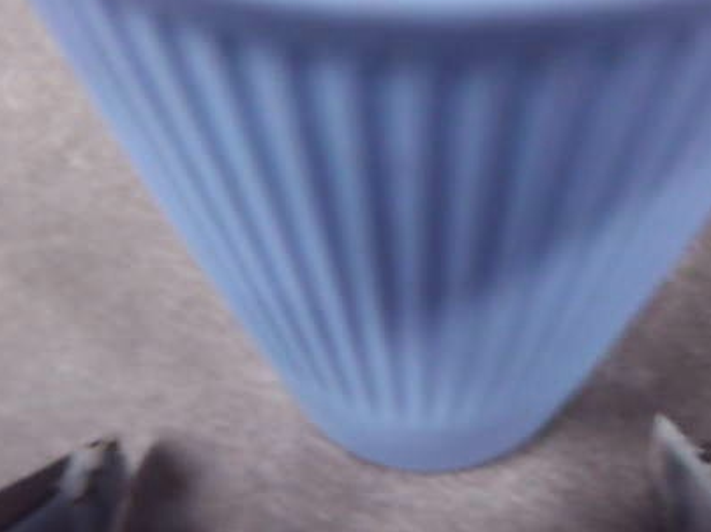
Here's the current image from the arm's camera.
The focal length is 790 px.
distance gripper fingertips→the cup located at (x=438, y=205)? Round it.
9cm, roughly.

